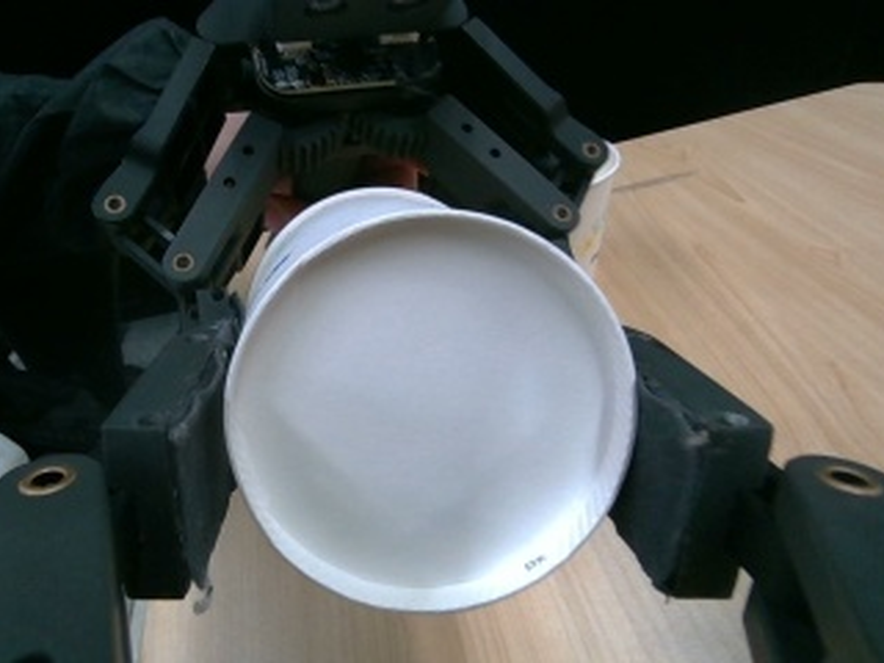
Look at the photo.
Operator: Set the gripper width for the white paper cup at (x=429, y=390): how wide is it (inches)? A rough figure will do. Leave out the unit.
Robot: 2
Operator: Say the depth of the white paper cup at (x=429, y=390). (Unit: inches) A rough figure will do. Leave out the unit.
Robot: 3
